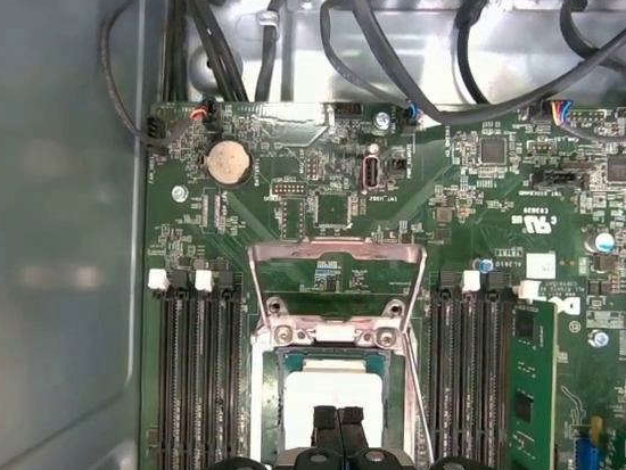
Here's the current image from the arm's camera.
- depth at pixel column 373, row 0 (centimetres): 22.7
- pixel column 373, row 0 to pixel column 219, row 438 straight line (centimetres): 22.4
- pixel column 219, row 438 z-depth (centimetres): 20.4
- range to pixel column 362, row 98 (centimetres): 22.5
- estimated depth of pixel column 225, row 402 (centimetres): 20.5
